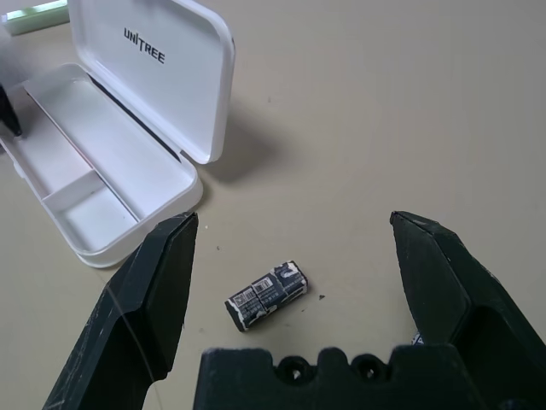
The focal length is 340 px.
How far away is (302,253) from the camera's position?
0.197 metres

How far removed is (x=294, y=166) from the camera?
23.4 centimetres

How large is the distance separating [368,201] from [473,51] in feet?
0.643

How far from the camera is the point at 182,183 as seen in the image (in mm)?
226

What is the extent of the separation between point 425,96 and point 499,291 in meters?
0.228

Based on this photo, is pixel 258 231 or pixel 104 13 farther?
pixel 104 13

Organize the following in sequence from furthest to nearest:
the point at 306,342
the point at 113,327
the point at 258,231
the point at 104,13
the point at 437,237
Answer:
the point at 104,13, the point at 258,231, the point at 306,342, the point at 437,237, the point at 113,327

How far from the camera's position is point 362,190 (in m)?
0.218

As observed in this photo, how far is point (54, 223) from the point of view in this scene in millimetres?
221

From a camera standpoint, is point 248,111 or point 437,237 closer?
point 437,237

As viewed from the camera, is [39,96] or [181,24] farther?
[39,96]

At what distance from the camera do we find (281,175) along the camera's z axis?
0.757 ft

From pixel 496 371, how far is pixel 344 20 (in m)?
0.347

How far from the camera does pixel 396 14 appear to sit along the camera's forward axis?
13.24 inches

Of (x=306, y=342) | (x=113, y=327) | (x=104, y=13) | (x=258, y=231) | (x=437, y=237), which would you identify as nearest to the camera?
(x=113, y=327)

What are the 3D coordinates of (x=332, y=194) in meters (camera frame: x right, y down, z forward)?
(0.042, -0.007, 0.219)

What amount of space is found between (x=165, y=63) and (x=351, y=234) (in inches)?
6.32

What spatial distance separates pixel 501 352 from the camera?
0.231 feet

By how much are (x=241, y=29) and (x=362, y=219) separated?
0.244m

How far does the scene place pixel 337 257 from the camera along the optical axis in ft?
0.635

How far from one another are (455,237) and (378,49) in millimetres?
265

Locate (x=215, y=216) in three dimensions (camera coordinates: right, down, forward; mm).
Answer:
(-33, 8, 216)

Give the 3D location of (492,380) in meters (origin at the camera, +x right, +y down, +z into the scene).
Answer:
(0.049, 0.038, 0.072)
